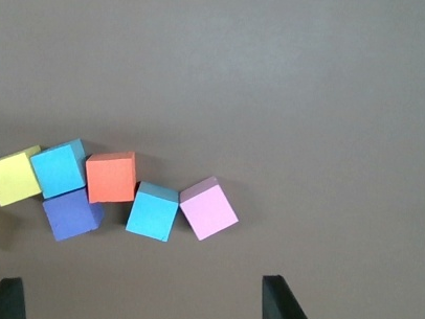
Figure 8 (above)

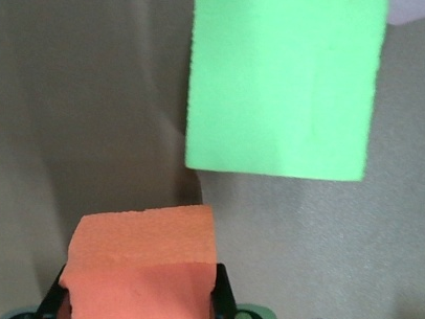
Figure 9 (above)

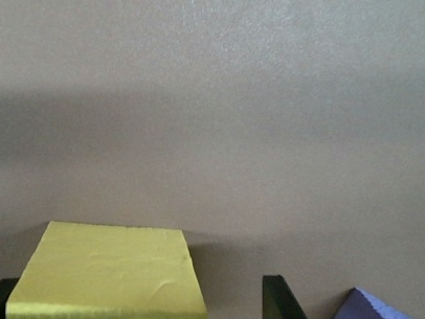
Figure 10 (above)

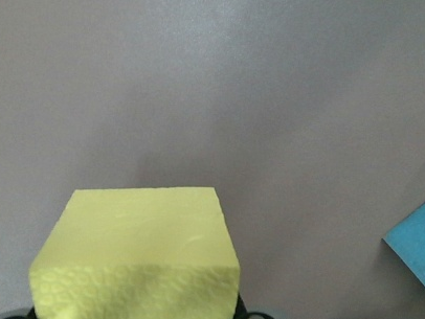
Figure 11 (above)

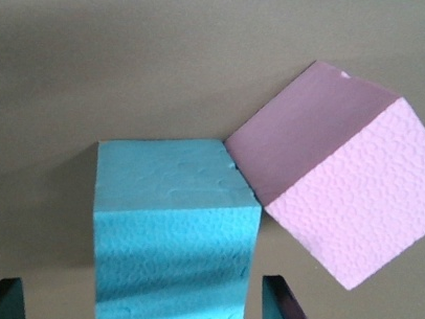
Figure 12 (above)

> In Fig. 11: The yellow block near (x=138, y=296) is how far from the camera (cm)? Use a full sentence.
The yellow block near (x=138, y=296) lies at roughly 11.5 cm from the camera.
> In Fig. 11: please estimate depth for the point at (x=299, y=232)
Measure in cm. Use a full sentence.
The z-distance from the camera to the point at (x=299, y=232) is 31.4 cm.
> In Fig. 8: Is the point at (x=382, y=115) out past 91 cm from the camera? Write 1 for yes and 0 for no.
0
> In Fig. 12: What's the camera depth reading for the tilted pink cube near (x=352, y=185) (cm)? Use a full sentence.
Relative to the camera, the tilted pink cube near (x=352, y=185) sits at a depth of 14.8 cm.
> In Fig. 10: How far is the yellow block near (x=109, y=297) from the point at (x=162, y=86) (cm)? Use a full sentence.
The yellow block near (x=109, y=297) and the point at (x=162, y=86) are 8.7 cm apart.
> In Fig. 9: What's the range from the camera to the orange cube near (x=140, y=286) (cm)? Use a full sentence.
Along the camera's viewing axis, the orange cube near (x=140, y=286) is 13.4 cm out.
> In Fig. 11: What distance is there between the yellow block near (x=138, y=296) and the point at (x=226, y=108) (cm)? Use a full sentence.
The distance from the yellow block near (x=138, y=296) to the point at (x=226, y=108) is 19.6 cm.
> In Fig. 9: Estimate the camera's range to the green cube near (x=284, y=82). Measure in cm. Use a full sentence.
Along the camera's viewing axis, the green cube near (x=284, y=82) is 13.1 cm out.
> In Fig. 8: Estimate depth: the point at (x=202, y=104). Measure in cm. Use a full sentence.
From where the picture was taken, the point at (x=202, y=104) is about 59.0 cm away.
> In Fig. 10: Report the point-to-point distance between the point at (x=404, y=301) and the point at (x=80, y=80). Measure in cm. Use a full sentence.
The point at (x=404, y=301) and the point at (x=80, y=80) are 19.0 cm apart.
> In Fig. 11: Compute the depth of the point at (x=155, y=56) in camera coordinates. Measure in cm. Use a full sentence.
The camera depth at the point at (x=155, y=56) is 28.3 cm.
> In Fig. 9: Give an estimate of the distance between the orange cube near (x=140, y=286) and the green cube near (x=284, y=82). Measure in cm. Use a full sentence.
A straight line from the orange cube near (x=140, y=286) to the green cube near (x=284, y=82) would be 8.1 cm long.
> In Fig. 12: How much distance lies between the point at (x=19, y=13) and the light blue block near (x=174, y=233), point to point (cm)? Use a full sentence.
The direct distance between the point at (x=19, y=13) and the light blue block near (x=174, y=233) works out to 10.6 cm.
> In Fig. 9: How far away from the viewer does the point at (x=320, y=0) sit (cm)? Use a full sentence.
The depth of the point at (x=320, y=0) is 12.6 cm.
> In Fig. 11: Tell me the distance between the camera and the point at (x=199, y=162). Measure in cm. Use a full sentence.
The distance from the camera to the point at (x=199, y=162) comes out to 30.0 cm.
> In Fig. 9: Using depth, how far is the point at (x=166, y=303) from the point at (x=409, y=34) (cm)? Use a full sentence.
In the real scene, the point at (x=166, y=303) and the point at (x=409, y=34) are separated by 15.3 cm, point to point.
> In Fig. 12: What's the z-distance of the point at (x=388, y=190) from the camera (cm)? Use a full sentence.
Looking through the camera, the point at (x=388, y=190) is about 15.2 cm away.
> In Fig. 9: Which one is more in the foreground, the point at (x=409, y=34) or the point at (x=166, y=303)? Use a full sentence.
When the point at (x=409, y=34) and the point at (x=166, y=303) are compared by distance to the camera, the closer is the point at (x=166, y=303).
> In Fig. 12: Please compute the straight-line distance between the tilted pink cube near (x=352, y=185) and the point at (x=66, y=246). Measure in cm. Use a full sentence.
The straight-line distance between the tilted pink cube near (x=352, y=185) and the point at (x=66, y=246) is 14.0 cm.
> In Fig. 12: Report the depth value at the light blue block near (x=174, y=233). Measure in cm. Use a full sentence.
The light blue block near (x=174, y=233) is at a depth of 14.4 cm.
